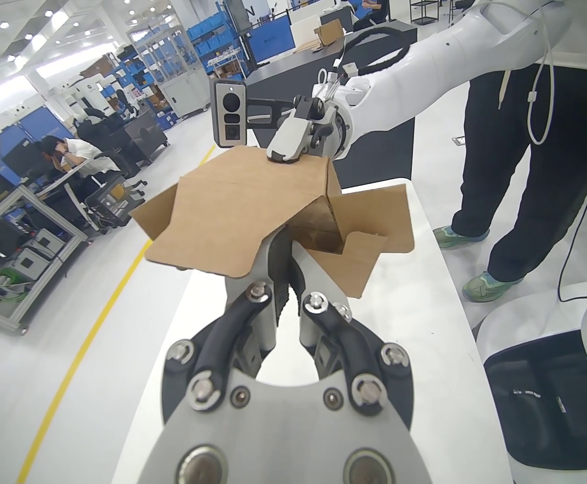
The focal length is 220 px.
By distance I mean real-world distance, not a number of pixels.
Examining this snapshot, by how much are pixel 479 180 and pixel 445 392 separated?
2.897ft

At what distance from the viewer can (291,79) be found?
87.1cm

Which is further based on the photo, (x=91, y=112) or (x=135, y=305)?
(x=91, y=112)

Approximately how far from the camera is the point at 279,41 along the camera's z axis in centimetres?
540.5

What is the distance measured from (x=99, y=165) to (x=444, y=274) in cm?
354.9

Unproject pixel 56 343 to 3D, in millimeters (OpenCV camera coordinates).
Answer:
(-1861, 792, 1619)

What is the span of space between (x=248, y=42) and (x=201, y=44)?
1221mm

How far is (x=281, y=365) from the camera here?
37.8 centimetres

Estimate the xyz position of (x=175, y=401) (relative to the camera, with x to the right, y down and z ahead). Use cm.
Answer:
(-3.2, 4.6, 6.2)

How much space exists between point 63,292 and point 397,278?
2.980m

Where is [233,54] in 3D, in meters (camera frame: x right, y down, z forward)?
(-1.368, -4.906, 5.387)

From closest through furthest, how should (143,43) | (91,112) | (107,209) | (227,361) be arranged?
(227,361) < (107,209) < (91,112) < (143,43)

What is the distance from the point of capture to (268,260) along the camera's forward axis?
4.14 inches

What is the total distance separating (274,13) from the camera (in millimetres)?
5312

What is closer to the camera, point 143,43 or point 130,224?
point 130,224

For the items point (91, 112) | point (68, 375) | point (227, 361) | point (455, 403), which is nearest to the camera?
point (227, 361)

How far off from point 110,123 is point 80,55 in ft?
13.089

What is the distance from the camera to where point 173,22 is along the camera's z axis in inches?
188.90

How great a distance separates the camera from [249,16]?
5442 mm

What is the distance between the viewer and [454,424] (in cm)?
25.4

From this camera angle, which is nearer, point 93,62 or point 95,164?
point 95,164

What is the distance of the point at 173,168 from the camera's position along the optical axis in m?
3.232

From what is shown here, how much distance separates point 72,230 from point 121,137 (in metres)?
1.831
